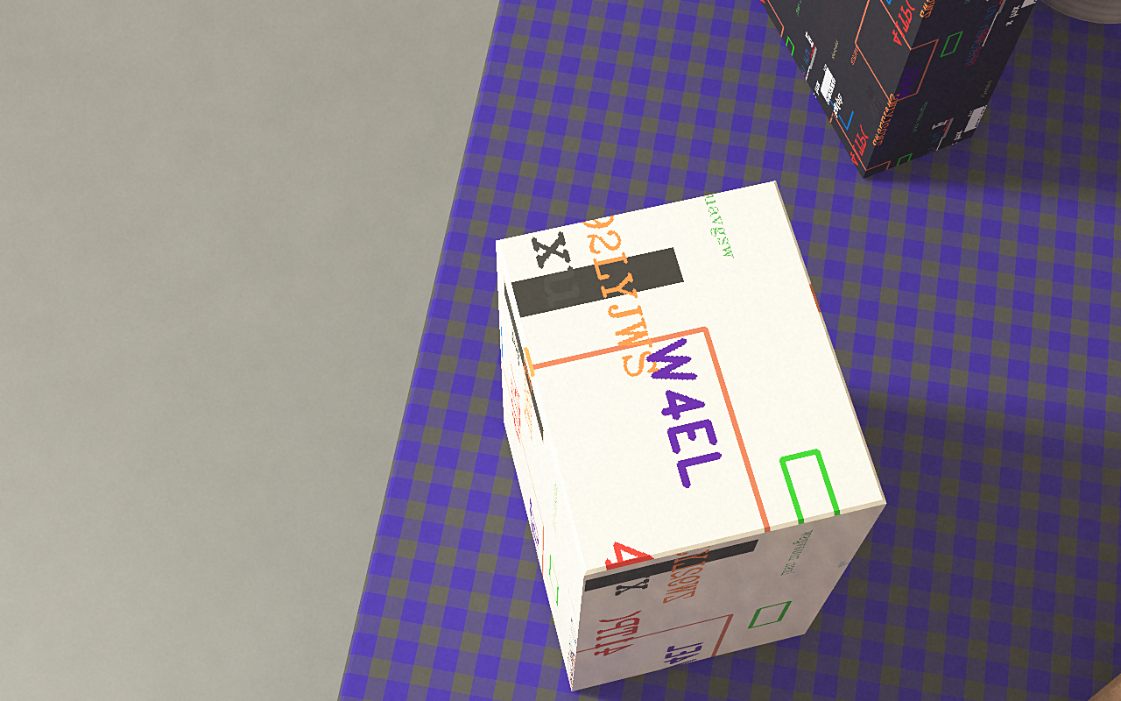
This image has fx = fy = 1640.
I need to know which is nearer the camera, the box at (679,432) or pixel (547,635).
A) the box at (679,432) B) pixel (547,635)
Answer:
A)
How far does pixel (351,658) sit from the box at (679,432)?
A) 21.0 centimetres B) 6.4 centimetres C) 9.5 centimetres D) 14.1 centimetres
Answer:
D)
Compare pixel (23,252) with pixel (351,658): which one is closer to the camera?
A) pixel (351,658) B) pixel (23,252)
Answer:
A)
